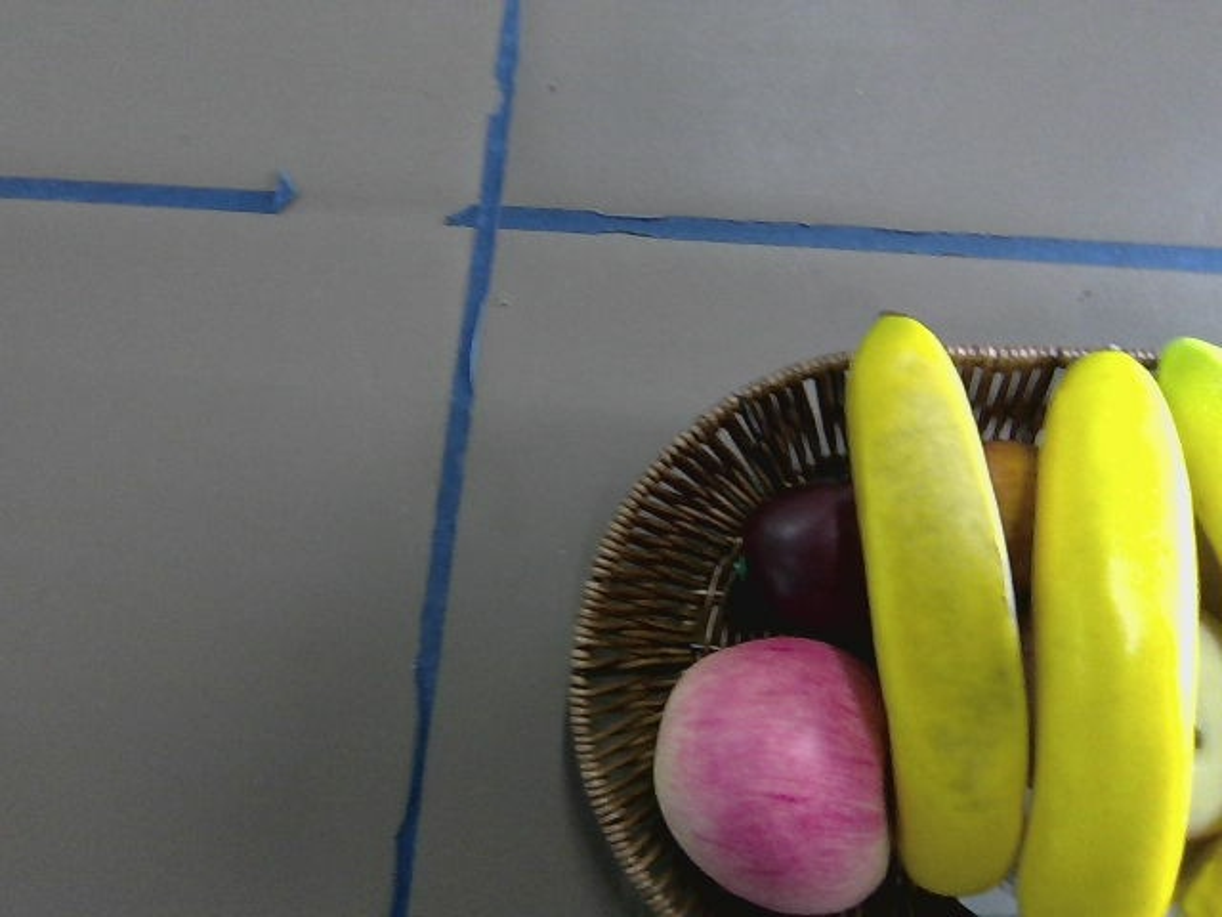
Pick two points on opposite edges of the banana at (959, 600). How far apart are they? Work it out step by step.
Actual size ~ 3.9 cm
Edges: (871, 612), (1013, 594)
Size in pixels = sqrt((1013 - 871)**2 + (612 - 594)**2) = 143 px
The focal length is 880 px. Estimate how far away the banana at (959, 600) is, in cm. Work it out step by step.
Depth = focal length * actual size / size in pixels = 880 * 3.9 / 143 = 24.0 cm
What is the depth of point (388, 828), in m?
0.356
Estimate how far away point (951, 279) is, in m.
0.352
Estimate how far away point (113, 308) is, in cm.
38.8
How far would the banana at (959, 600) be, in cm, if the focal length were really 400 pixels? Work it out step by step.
Depth = focal length * actual size / size in pixels = 400 * 3.9 / 143 = 10.9 cm
